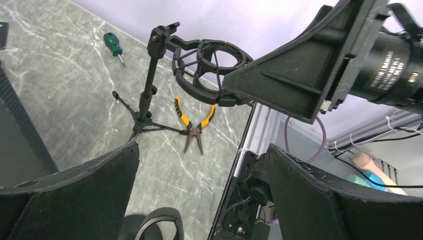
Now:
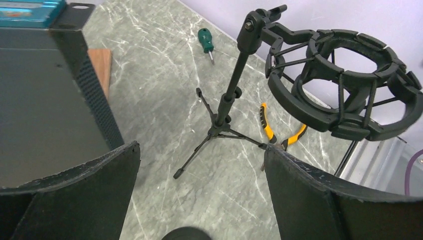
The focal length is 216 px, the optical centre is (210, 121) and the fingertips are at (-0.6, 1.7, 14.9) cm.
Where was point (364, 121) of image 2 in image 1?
[233, 94]
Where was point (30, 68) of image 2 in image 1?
out of view
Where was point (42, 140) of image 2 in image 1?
out of view
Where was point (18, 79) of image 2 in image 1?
out of view
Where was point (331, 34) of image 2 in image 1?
[210, 43]
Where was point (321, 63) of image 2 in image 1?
[205, 63]
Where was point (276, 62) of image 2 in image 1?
[178, 64]
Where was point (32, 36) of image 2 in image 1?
out of view
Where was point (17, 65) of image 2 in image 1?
out of view
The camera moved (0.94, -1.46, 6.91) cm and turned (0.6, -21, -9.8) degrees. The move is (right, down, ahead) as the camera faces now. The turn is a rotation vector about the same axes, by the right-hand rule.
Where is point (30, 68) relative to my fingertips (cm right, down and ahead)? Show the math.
In image 1: out of view, so can't triangulate
Depth by eye ≈ 16.3 cm
Right of the camera ≈ -13.8 cm
Down from the camera ≈ -4.0 cm
From the fingertips = (right, down, depth) - fingertips = (-13.8, -4.0, 16.3) - (-0.6, 1.7, 14.9) = (-13.2, -5.7, 1.4) cm
Between the fingers? no
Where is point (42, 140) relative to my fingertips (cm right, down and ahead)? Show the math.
In image 1: out of view, so can't triangulate
Depth by eye ≈ 23.1 cm
Right of the camera ≈ -18.3 cm
Down from the camera ≈ 2.0 cm
From the fingertips = (right, down, depth) - fingertips = (-18.3, 2.0, 23.1) - (-0.6, 1.7, 14.9) = (-17.7, 0.3, 8.2) cm
Between the fingers? no
